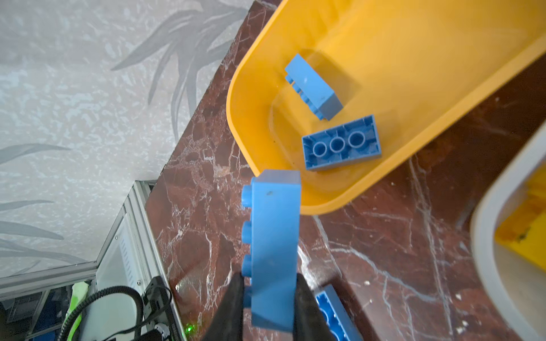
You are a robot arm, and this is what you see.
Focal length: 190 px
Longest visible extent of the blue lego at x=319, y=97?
69 mm.
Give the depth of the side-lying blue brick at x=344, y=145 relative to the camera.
167 mm.
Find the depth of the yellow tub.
165 mm.
